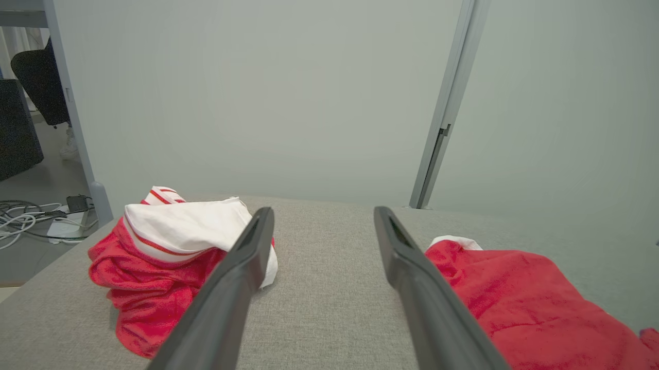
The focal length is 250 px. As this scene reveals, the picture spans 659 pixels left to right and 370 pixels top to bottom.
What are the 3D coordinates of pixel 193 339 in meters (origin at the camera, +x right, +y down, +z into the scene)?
(-0.029, 0.034, 0.054)

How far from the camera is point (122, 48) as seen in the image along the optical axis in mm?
569

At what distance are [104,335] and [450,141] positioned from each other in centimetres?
78.2

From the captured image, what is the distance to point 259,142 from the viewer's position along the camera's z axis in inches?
26.85

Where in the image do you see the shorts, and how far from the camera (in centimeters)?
[514,288], 23.7 centimeters

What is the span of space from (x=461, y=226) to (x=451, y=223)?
1.7 cm

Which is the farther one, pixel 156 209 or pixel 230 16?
pixel 230 16

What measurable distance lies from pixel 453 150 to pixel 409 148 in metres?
0.14

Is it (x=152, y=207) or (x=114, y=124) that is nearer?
(x=152, y=207)

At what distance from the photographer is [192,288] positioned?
0.741 ft

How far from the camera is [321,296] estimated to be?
25.5cm

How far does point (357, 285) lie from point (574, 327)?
0.623 feet

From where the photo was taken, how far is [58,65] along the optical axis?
0.57m

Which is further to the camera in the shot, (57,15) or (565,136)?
(565,136)

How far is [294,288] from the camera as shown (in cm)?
26.2

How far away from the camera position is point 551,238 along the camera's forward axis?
0.43m

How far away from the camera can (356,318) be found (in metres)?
0.24

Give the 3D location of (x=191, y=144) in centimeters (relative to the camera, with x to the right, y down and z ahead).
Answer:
(-36.3, -9.6, 67.3)
